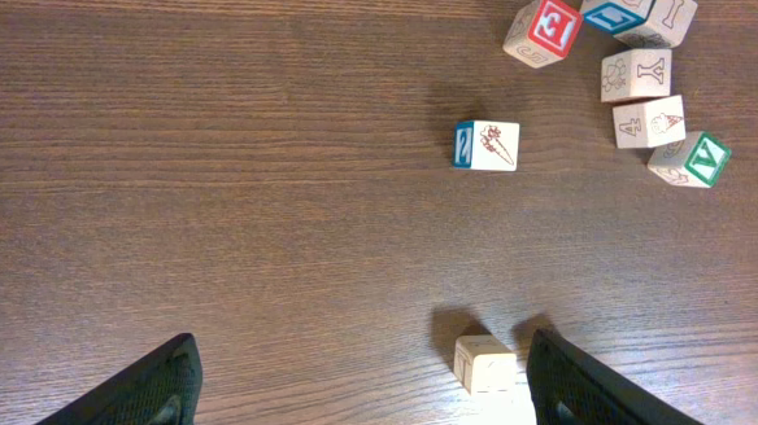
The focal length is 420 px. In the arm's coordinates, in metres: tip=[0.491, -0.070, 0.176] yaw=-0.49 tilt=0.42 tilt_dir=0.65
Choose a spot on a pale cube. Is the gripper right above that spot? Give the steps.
Pale cube: at (486, 363)
Going straight down, the gripper lands at: (315, 235)
Offset right in the image ≈ 0.109 m
Offset up in the image ≈ -0.083 m
Image right, in the arm's axes = (cos(yaw), sin(yaw)) = (cos(-0.49), sin(-0.49)) = (0.882, -0.471)
Image up, in the arm's axes = (-sin(yaw), cos(yaw)) = (0.471, 0.882)
Move = offset right × image right + offset up × image up = 0.109 × (0.882, -0.471) + (-0.083) × (0.471, 0.882) = (0.057, -0.125) m
Target = tip + move = (0.491, -0.070) + (0.057, -0.125) = (0.548, -0.195) m
Length of the move = √(0.057² + (-0.125)²) = 0.137 m
Lined up (within 0.02 m)? 0.137 ≥ 0.02, so no
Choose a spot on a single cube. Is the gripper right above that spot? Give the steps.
Single cube: at (486, 145)
Going straight down, the gripper lands at: (315, 235)
Offset right in the image ≈ 0.102 m
Offset up in the image ≈ 0.059 m
Image right, in the arm's axes = (cos(yaw), sin(yaw)) = (cos(-0.49), sin(-0.49)) = (0.882, -0.471)
Image up, in the arm's axes = (-sin(yaw), cos(yaw)) = (0.471, 0.882)
Move = offset right × image right + offset up × image up = 0.102 × (0.882, -0.471) + 0.059 × (0.471, 0.882) = (0.118, 0.004) m
Target = tip + move = (0.491, -0.070) + (0.118, 0.004) = (0.609, -0.066) m
Length of the move = √(0.118² + 0.004²) = 0.118 m
Lined up (within 0.02 m)? 0.118 ≥ 0.02, so no
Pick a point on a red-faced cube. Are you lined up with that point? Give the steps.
Red-faced cube: at (547, 30)
Going straight down, the gripper lands at: (315, 235)
Offset right in the image ≈ 0.139 m
Offset up in the image ≈ 0.130 m
Image right, in the arm's axes = (cos(yaw), sin(yaw)) = (cos(-0.49), sin(-0.49)) = (0.882, -0.471)
Image up, in the arm's axes = (-sin(yaw), cos(yaw)) = (0.471, 0.882)
Move = offset right × image right + offset up × image up = 0.139 × (0.882, -0.471) + 0.130 × (0.471, 0.882) = (0.184, 0.049) m
Target = tip + move = (0.491, -0.070) + (0.184, 0.049) = (0.675, -0.021) m
Length of the move = √(0.184² + 0.049²) = 0.190 m
Lined up (within 0.02 m)? 0.190 ≥ 0.02, so no
